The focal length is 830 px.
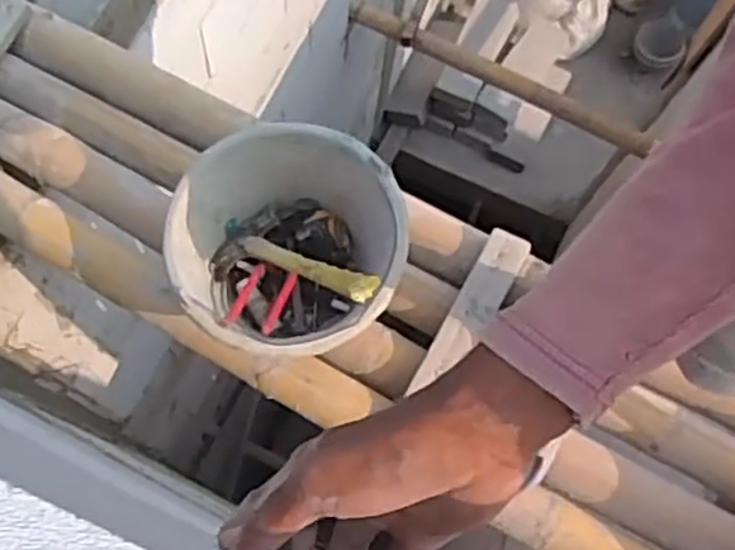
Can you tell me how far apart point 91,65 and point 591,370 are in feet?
3.039

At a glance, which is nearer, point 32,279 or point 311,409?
point 311,409

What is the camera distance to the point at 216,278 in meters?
0.934

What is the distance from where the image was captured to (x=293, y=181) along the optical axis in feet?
3.101

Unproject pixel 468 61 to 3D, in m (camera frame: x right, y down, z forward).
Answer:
(0.290, -0.627, 2.528)

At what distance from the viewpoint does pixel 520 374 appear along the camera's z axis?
349 mm

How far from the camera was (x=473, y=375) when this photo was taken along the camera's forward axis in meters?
0.352

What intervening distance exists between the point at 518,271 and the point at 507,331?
63.7 cm

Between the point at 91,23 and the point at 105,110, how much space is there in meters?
0.194

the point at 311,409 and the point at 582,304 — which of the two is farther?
the point at 311,409

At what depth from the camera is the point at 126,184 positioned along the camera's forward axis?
1.056m

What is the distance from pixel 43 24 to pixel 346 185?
48.8 centimetres

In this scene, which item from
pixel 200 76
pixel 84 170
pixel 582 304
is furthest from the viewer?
pixel 200 76

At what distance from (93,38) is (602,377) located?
0.958m

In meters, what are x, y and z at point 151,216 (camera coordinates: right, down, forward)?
(-0.276, -0.076, 1.046)

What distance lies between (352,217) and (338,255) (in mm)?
47

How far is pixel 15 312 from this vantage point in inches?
51.84

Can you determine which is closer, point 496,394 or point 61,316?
point 496,394

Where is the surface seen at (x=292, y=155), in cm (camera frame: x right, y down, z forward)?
(-8.3, -13.0, 91.0)

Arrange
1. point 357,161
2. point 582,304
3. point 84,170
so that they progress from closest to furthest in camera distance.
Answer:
point 582,304
point 357,161
point 84,170

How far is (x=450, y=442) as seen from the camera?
1.136 feet

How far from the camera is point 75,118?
1.072 m

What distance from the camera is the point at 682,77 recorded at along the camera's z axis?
107.95 inches
